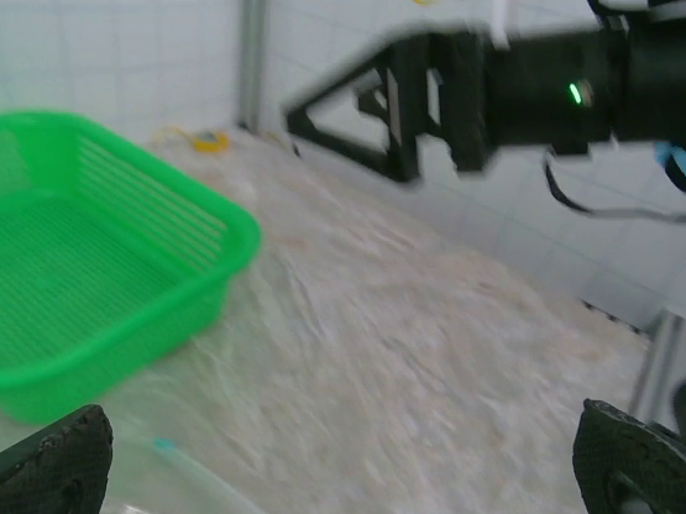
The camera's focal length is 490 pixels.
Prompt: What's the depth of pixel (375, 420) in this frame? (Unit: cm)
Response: Around 40.9cm.

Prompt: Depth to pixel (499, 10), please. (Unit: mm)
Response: 225mm.

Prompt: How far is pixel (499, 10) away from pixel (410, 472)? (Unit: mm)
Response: Around 321mm, point to point.

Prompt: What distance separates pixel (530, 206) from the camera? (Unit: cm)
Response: It's 66.0cm away.

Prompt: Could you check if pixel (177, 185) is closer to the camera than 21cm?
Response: no

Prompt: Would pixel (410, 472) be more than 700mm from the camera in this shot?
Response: no

